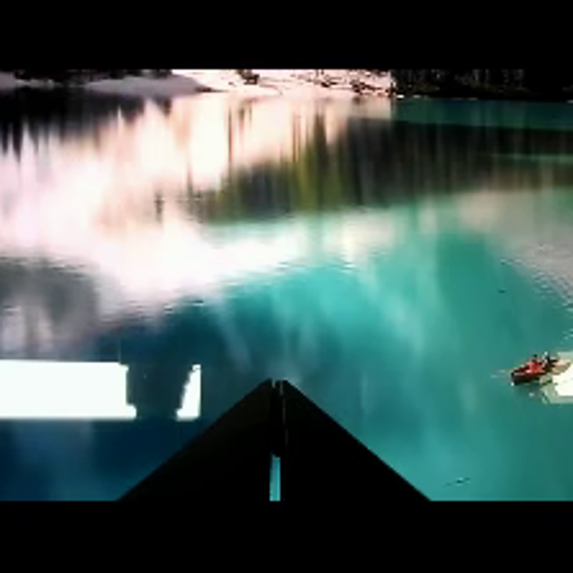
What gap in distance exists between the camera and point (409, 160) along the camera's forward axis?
1.388 ft

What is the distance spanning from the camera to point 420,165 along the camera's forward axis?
1.391ft

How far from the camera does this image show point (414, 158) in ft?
1.39

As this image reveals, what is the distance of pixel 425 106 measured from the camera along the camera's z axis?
0.42 metres

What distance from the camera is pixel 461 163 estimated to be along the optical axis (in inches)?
16.85

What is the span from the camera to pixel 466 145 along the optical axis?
42.8cm

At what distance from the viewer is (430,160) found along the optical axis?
0.42 meters

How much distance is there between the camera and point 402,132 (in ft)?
1.38

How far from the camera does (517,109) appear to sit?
1.414 ft
